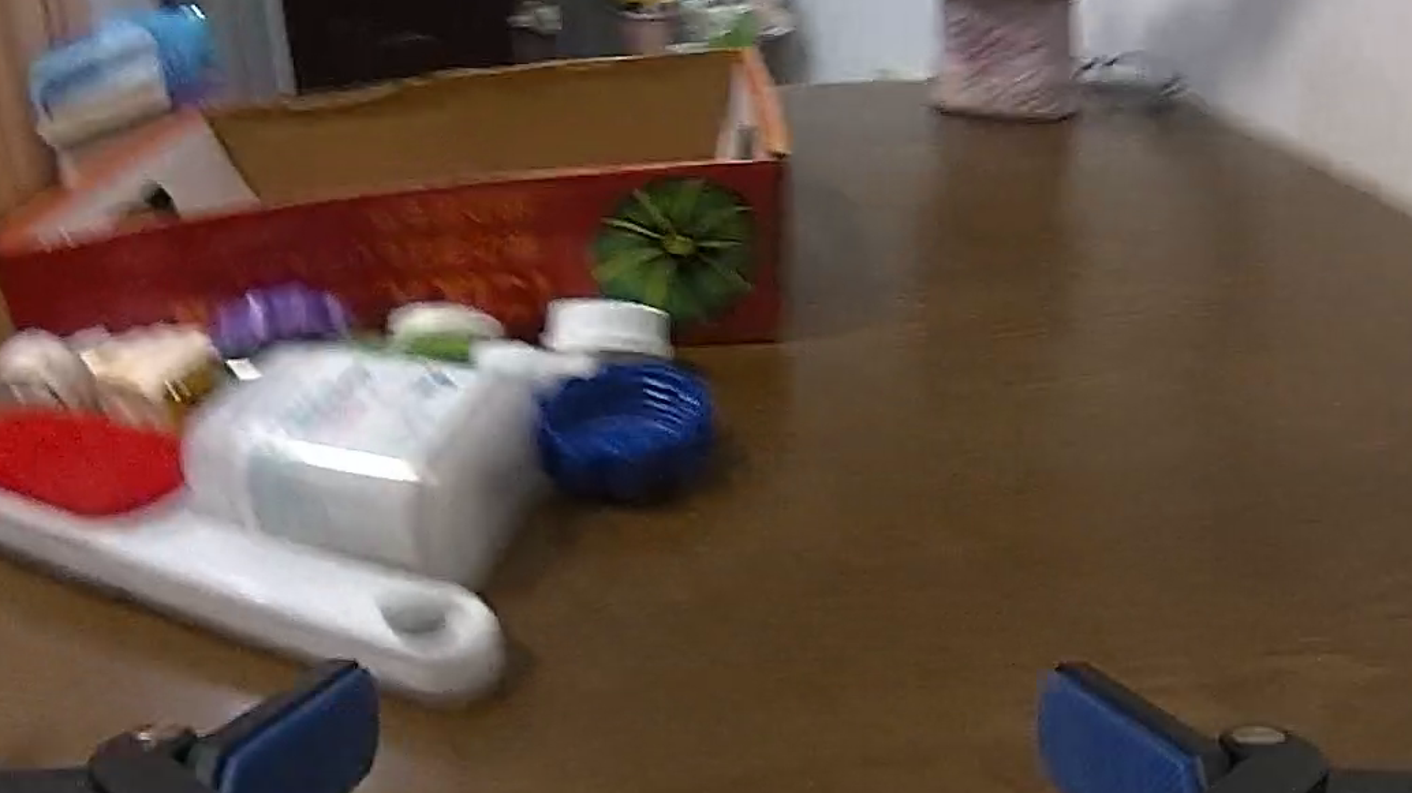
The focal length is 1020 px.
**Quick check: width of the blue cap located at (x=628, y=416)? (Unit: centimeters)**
5.1

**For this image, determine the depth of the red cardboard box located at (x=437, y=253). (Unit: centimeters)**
34.5

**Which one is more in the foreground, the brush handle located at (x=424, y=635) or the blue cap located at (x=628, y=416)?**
brush handle

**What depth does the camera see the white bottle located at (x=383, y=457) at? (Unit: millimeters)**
241

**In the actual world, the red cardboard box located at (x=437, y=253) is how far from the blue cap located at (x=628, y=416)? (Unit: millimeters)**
107

